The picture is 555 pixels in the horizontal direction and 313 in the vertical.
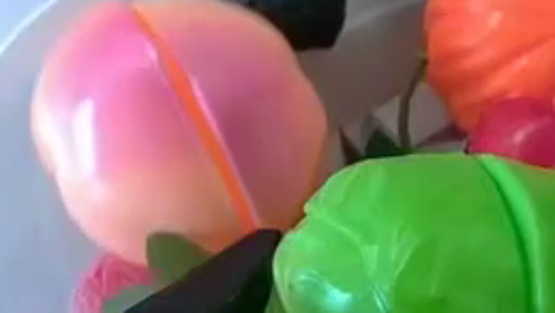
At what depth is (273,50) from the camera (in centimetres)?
12.3

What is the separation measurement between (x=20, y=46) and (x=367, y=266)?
4.68 inches

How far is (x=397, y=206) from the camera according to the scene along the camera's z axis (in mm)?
80

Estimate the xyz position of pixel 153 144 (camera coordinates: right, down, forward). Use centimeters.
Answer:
(-1.9, -0.2, 11.4)

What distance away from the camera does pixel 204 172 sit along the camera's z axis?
114 millimetres

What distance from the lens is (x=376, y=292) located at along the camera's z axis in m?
0.075

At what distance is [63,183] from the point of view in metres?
0.121

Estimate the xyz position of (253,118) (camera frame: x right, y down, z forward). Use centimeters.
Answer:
(-0.3, -0.6, 11.6)

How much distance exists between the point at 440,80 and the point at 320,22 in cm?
2.9

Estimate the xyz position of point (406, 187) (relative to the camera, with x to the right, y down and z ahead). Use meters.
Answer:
(0.016, 0.004, 0.083)

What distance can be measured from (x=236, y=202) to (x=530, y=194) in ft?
0.165

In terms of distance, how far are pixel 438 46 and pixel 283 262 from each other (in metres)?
0.068

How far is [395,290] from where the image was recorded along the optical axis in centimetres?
7.5

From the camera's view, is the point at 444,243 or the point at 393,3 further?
the point at 393,3

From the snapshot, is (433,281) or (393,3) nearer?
(433,281)

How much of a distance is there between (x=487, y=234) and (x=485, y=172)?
0.42 inches

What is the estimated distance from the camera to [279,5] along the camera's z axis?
0.461ft

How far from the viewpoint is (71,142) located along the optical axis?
118 millimetres

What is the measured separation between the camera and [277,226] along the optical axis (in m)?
0.116
